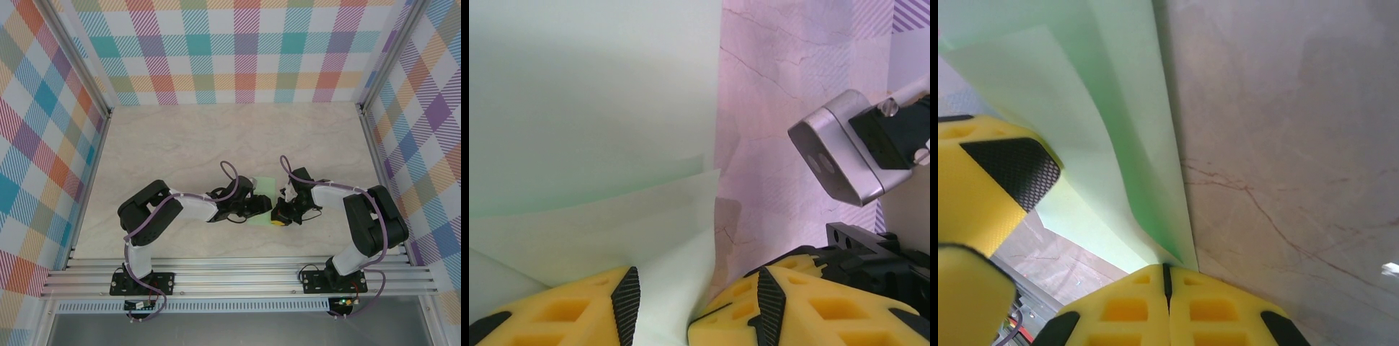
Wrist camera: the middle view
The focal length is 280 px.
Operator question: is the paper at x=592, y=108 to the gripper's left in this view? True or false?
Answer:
true
